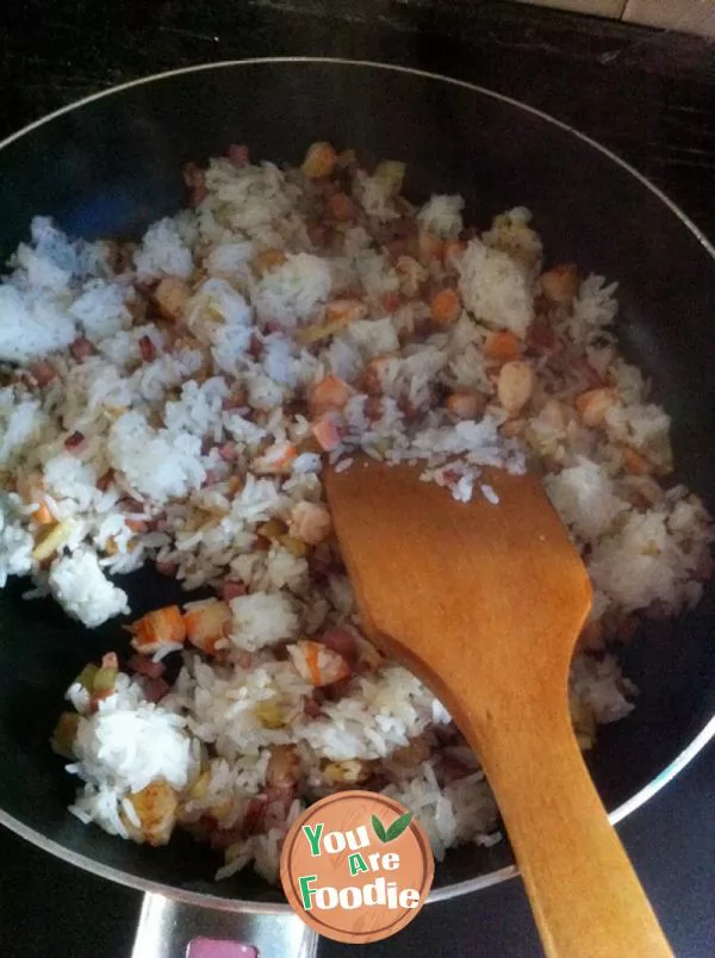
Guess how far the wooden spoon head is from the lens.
16.3 inches
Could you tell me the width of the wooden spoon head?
2.6 inches
